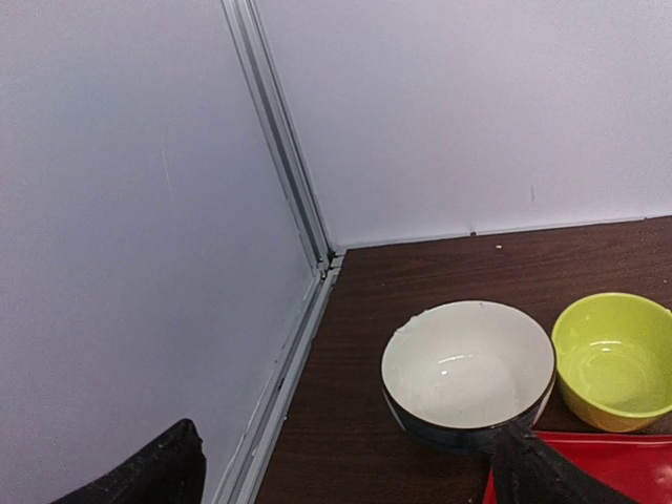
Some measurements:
(1) Reading the photo left to right like a line of English text, do you come to the white bowl at 467,368 before or after the photo's centre?
A: before B: after
Solution: B
(2) Suppose the arm on whichever side of the frame is closer handles the white bowl at 467,368. Is that the left-side arm?
A: yes B: no
Solution: B
